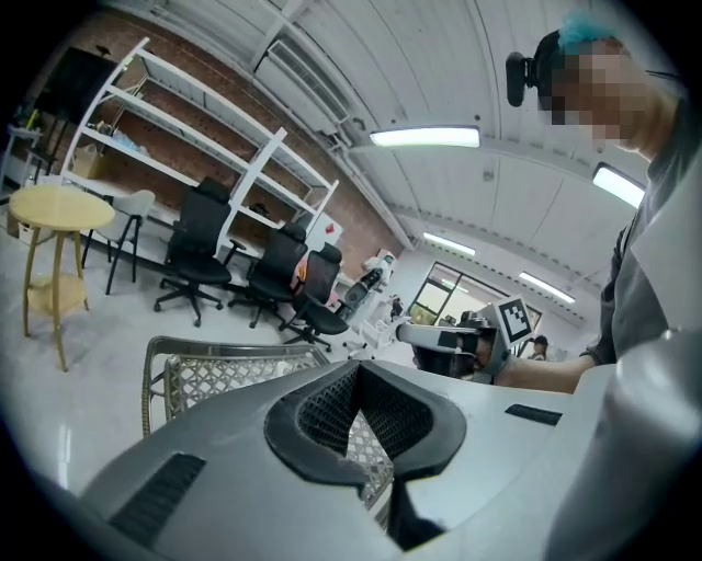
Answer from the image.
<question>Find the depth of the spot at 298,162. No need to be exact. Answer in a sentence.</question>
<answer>The range from the camera to the spot at 298,162 is 6ft.</answer>
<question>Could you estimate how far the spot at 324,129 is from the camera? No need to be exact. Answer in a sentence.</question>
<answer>The distance between the camera and the spot at 324,129 comes out to 6ft.</answer>
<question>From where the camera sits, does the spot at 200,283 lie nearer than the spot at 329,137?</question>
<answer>yes</answer>
